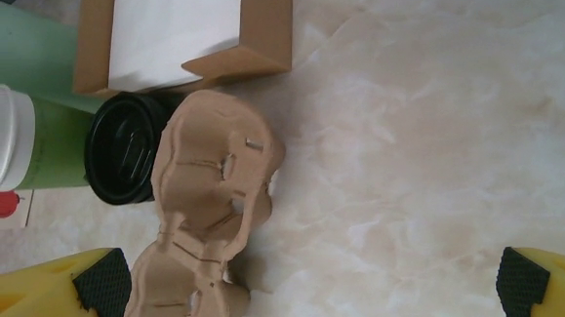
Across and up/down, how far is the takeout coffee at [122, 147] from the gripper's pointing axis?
16.0 cm to the left; 8.7 cm down.
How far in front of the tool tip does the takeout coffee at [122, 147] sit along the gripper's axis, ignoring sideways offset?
About 21.3 cm.
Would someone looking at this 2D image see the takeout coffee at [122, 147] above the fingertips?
Yes.
